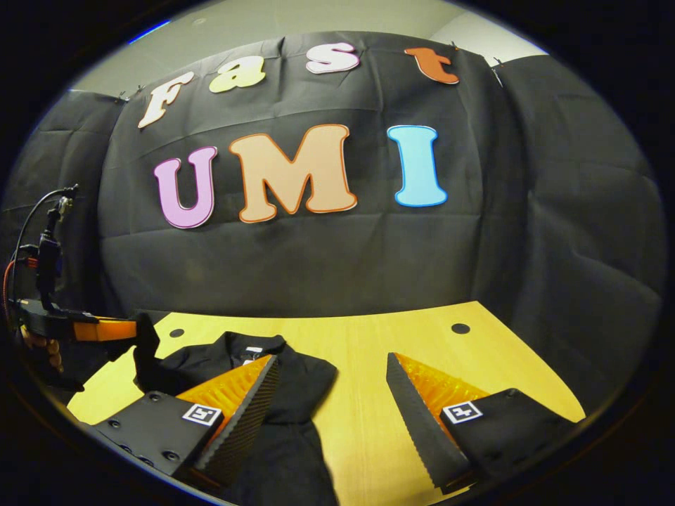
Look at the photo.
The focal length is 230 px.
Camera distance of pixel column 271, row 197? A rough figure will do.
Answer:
682mm
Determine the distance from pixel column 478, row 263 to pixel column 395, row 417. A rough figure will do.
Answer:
636mm
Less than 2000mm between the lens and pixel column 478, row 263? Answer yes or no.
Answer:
yes
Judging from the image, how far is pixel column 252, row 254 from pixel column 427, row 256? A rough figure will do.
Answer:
573mm
